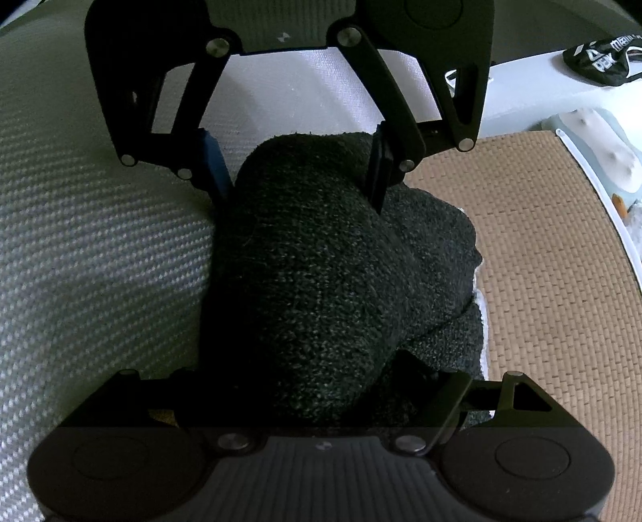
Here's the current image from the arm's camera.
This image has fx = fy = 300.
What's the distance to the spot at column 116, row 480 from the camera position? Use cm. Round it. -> 4
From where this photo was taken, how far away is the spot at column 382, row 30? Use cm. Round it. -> 6
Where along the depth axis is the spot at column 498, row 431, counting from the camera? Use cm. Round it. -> 5
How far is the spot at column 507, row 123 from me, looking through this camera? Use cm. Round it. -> 62
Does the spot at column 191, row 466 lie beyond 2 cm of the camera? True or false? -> True.
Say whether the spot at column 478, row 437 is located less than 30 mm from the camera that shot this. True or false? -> False.
